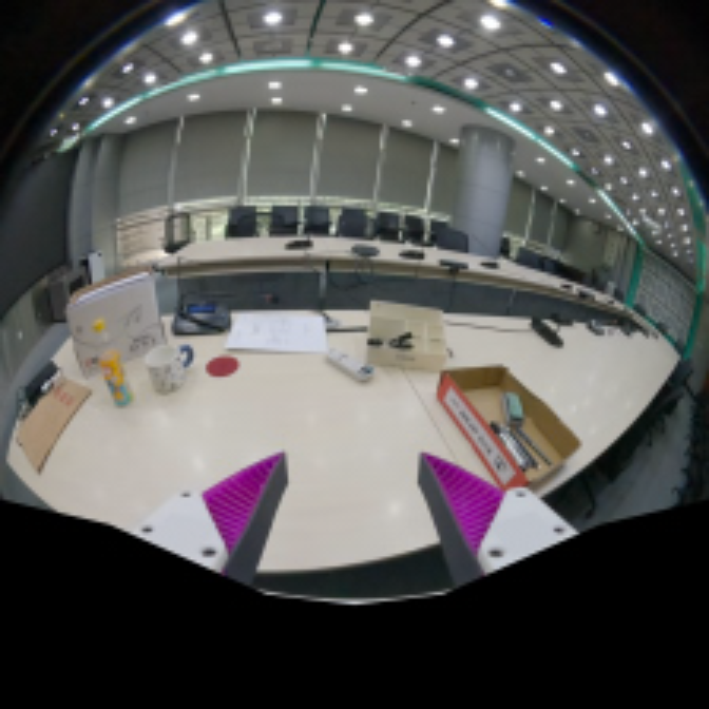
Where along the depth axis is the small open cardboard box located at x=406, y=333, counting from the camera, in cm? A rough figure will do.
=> Approx. 68 centimeters
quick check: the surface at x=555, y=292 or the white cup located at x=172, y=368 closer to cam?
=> The white cup located at x=172, y=368
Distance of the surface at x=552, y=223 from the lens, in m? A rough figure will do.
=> Approx. 7.13 meters
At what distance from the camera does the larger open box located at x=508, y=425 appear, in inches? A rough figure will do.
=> Approx. 22 inches
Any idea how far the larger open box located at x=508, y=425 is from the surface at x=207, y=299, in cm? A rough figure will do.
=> Approx. 211 centimeters
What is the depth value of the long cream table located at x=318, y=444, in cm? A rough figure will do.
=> Approx. 49 centimeters
